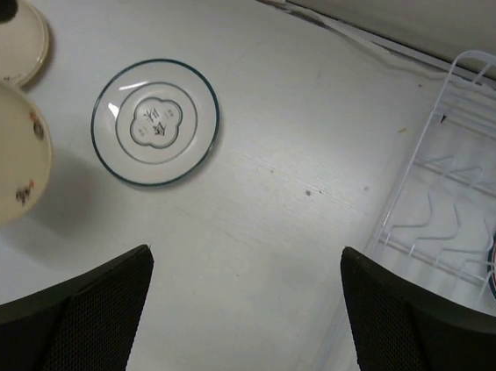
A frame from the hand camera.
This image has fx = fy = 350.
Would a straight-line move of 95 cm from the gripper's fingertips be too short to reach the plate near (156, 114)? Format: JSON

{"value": false}

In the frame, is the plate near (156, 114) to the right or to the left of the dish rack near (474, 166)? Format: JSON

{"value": "left"}

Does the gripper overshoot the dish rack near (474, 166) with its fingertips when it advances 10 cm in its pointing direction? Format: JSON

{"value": false}

